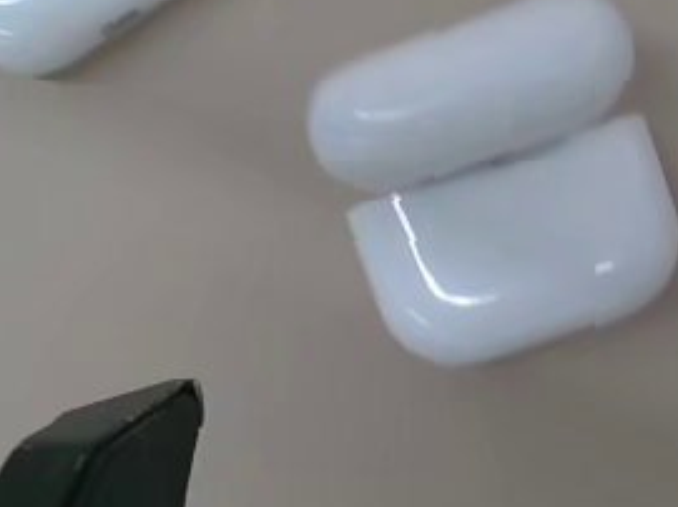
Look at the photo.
(1) If I'm looking through this camera, how far away is the surface at (513, 149)? No need to be exact.
Solution: Along the camera's viewing axis, the surface at (513, 149) is 15 centimeters out.
(2) Tell which is farther away: the surface at (46, 468) or the surface at (415, 264).
Solution: Given the surface at (46, 468) and the surface at (415, 264), the farther one from the lens is the surface at (415, 264).
(3) Can you estimate how far the surface at (613, 176) is from the surface at (465, 43)? No need to be exact.
Solution: The surface at (613, 176) lies at a distance from the surface at (465, 43) of about 3 centimeters.
(4) Camera-to-surface at (307, 212) range? No need to be exact.
Solution: In camera coordinates, the surface at (307, 212) has a depth of 16 centimeters.
(5) how far the surface at (415, 264) from the surface at (307, 212)
No need to be exact.
Solution: The vector from the surface at (415, 264) to the surface at (307, 212) has a length of 2 centimeters.
